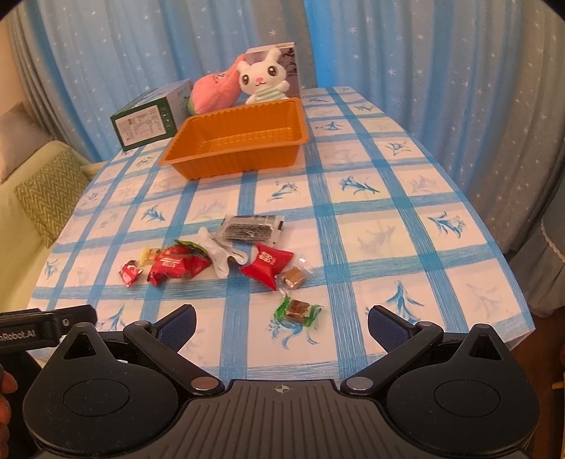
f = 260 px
The brown toffee at (294, 276) sits 0.295 metres from the camera.
Of the green box at (147, 122) and the dark biscuit pack at (253, 228), the one in front from the camera's view is the dark biscuit pack.
Looking through the camera, the pink plush at (215, 90) is about 0.646 metres away.
The distance between the lens and the empty orange tray at (177, 148) is 0.481 metres.
Relative to the camera, the surface at (477, 413) sits at a depth of 0.037 metres.
The surface at (477, 413) and the green-wrapped candy at (297, 309) are 0.230 metres apart.
The range from the camera to the big red packet at (267, 264) is 0.294 metres.
